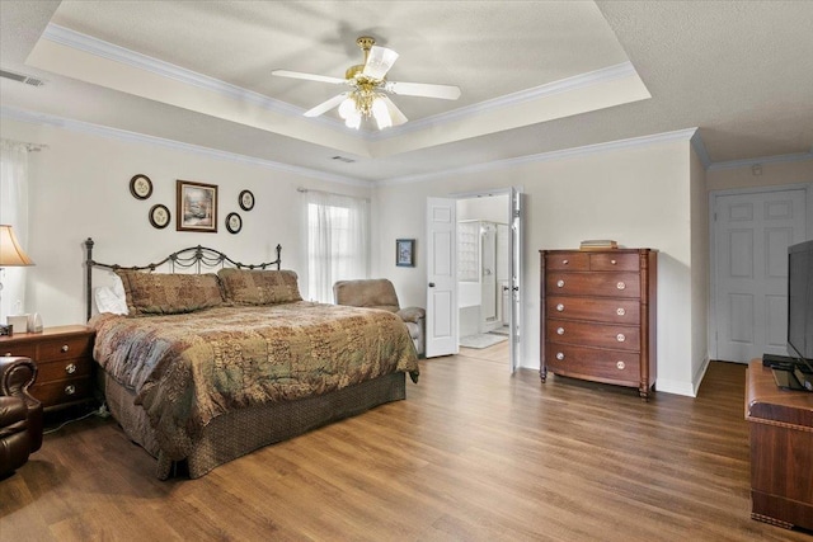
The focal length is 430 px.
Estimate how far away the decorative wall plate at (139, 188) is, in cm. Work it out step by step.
Endpoints: (141, 173), (141, 200)
Real size ≈ 26.2 cm
Size in pixels = 200 - 173 = 27 px
Distance = focal length * real size / size in pixels = 430 * 26.2 / 27 = 417.3 cm
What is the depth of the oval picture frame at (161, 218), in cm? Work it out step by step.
Endpoints: (160, 203), (160, 229)
Real size ≈ 26.9 cm
Size in pixels = 229 - 203 = 26 px
Distance = focal length * real size / size in pixels = 430 * 26.9 / 26 = 444.9 cm
